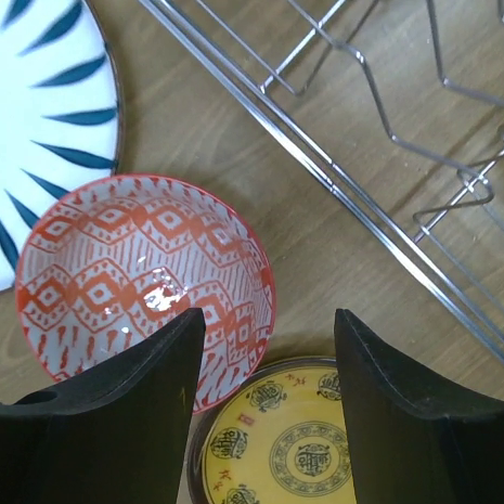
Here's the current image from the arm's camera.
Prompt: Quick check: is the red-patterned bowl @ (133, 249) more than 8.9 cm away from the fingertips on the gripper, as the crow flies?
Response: yes

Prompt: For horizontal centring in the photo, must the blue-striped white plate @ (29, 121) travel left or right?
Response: right

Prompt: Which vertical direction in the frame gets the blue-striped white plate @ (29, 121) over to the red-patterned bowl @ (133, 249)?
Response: down

